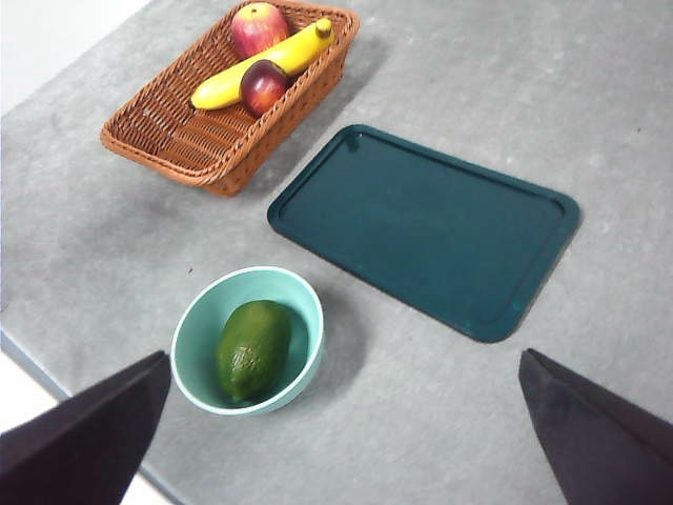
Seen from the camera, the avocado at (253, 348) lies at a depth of 36 centimeters.
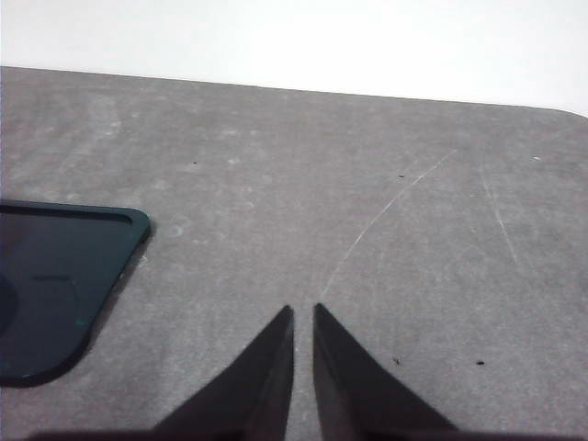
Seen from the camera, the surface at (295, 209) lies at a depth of 38 centimeters.
